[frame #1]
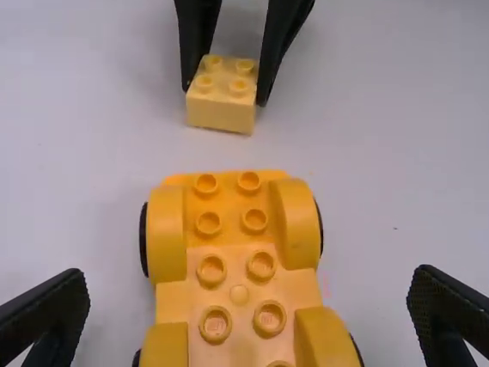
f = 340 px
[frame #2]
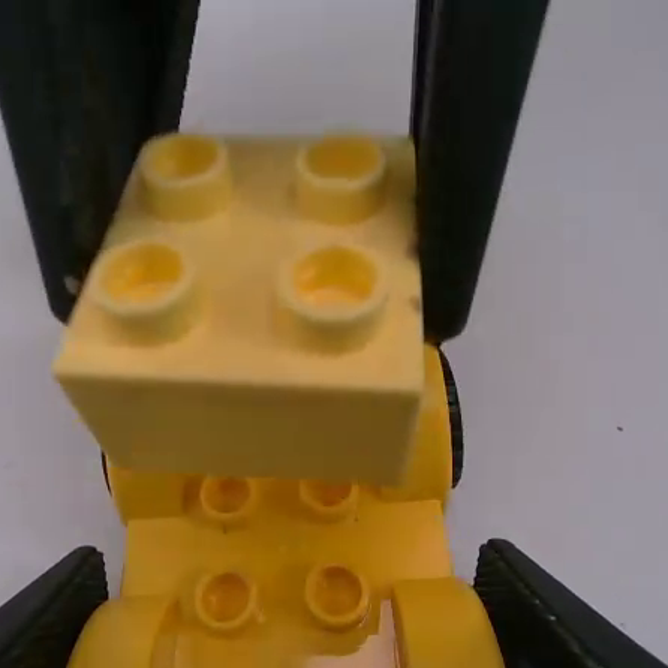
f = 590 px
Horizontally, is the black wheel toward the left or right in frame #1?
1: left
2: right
1
